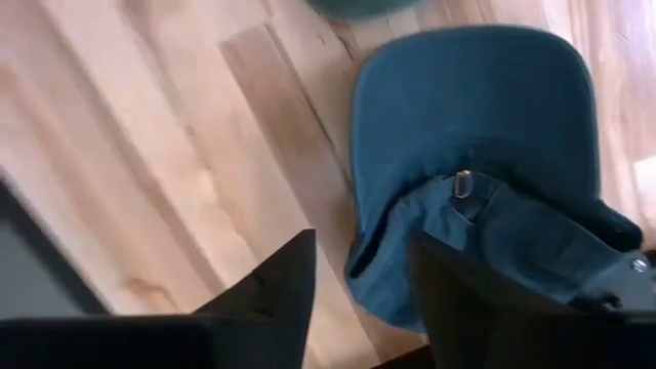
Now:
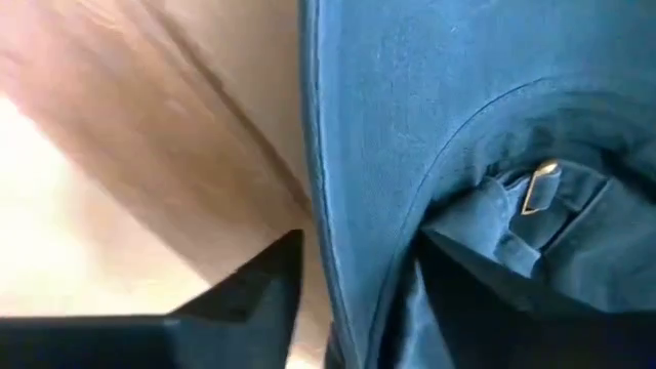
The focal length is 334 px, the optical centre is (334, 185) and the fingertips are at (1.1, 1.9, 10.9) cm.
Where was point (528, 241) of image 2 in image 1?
[460, 211]
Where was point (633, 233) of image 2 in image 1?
[521, 215]
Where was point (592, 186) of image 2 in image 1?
[493, 186]
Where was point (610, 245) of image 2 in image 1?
[509, 221]
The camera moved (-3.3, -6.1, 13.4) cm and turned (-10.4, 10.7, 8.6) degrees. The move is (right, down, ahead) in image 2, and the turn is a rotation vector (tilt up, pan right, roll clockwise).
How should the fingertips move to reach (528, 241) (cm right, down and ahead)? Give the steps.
Match in image 1: (460, 211)
Lens distortion: small
With the camera's turn undone = (460, 211) rotated by (10.4, -10.7, -8.6) degrees = (391, 137)
Parallax in x = 391 - 528 = -137 px
Pixels from centre = 391 - 334 = 57 px
Depth = (focal length · move right - pixels from centre · move ahead) / parallax = (334 · (-3.3) - 57 · 13.4) / (-137) = (-1102.2 - 763.8) / (-137) = -1866 / (-137) = 13.6 cm
Right of the camera = (x - centre x) · depth / focal length = (528 - 334) · 13.6 / 334 = 7.9 cm
Down from the camera = (y - centre y) · depth / focal length = (241 - 185) · 13.6 / 334 = 2.3 cm
Offset = (right, down, depth) - fingertips = (7.9, 2.3, 13.6) - (1.1, 1.9, 10.9) = (6.8, 0.4, 2.7) cm
Between the fingers? no
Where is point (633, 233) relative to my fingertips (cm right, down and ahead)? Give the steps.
Match in image 1: (521, 215)
Lens distortion: small
With the camera's turn undone = (521, 215) rotated by (10.4, -10.7, -8.6) degrees = (445, 132)
Parallax in x = 445 - 633 = -188 px
Pixels from centre = 445 - 334 = 111 px
Depth = (focal length · move right - pixels from centre · move ahead) / parallax = (334 · (-3.3) - 111 · 13.4) / (-188) = (-1102.2 - 1487.4) / (-188) = -2589.6 / (-188) = 13.8 cm
Right of the camera ≈ 12.6 cm
Down from the camera ≈ 2.0 cm
Offset = (right, down, depth) - fingertips = (12.6, 2.0, 13.8) - (1.1, 1.9, 10.9) = (11.5, 0.1, 2.9) cm
Between the fingers? no
